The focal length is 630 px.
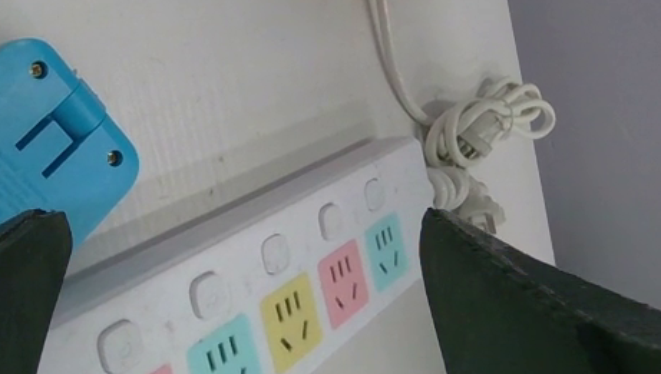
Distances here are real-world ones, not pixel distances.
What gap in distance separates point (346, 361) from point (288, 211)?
0.12 m

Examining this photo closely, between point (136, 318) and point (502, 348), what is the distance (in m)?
0.13

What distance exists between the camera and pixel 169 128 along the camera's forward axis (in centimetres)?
25.2

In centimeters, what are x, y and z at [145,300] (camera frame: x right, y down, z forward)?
(-6.0, 3.7, 20.3)

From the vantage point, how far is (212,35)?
0.910 feet

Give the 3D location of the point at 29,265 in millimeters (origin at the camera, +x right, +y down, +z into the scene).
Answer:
(-61, 16, 123)

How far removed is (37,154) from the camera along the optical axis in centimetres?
18.2

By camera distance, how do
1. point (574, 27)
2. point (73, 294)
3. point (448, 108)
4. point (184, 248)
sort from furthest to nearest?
point (574, 27)
point (448, 108)
point (184, 248)
point (73, 294)

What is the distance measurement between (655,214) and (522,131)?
224mm

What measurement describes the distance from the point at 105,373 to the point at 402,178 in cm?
19.4

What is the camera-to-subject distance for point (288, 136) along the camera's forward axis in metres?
0.31

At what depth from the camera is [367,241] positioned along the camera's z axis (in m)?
0.31

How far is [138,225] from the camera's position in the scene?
9.24 inches

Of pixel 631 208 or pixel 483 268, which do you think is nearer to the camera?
pixel 483 268

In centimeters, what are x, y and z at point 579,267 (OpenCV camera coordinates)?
(25.5, 8.0, 68.0)

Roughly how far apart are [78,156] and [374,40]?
0.777 ft

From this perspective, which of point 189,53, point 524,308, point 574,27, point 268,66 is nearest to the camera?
point 524,308

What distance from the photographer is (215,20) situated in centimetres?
28.0

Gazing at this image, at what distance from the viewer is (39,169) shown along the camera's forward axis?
0.18 meters

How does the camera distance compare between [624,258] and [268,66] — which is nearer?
[268,66]

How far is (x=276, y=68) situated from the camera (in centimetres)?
31.2

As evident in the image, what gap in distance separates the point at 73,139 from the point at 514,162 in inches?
17.00

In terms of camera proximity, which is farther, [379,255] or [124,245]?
[379,255]
